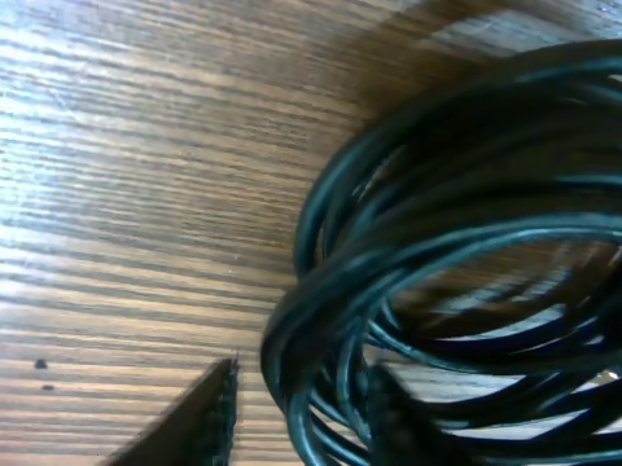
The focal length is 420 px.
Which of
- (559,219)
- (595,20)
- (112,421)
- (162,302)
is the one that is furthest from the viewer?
(112,421)

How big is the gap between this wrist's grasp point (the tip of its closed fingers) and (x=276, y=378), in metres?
0.009

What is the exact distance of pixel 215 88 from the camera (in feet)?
0.269

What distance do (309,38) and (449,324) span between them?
0.293ft

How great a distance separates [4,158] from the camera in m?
0.083

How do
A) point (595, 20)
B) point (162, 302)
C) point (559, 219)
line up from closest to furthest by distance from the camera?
point (559, 219) → point (595, 20) → point (162, 302)

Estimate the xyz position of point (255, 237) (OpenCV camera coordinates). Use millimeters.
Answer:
(-14, 1, 103)

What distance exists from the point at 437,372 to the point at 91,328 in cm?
10.5

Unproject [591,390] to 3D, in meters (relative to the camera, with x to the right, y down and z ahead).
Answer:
(0.080, 0.045, 0.120)

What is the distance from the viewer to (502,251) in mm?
114

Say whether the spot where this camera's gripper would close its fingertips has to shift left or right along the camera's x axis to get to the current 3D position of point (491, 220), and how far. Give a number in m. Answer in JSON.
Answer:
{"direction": "right", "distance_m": 0.030}

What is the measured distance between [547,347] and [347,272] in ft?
0.280

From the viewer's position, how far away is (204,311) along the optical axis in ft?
0.376

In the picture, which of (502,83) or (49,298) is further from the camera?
(49,298)

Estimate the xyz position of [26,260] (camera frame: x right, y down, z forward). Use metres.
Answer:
(-0.067, 0.007, 0.097)

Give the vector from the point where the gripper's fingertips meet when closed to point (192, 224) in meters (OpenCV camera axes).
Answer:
(-0.026, -0.036, 0.003)

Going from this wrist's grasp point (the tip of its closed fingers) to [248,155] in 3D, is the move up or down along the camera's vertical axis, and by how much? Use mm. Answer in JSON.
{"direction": "up", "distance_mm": 51}

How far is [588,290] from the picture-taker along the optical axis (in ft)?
0.407

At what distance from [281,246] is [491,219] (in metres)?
0.054

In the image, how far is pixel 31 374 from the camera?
0.119 m

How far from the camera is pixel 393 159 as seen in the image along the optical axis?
8.7cm

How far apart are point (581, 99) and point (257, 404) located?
0.125 metres

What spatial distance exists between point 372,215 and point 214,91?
0.040 metres

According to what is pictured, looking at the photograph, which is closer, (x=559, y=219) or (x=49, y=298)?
(x=559, y=219)

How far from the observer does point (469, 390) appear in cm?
14.5

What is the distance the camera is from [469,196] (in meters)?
0.069

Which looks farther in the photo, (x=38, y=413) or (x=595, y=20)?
(x=38, y=413)
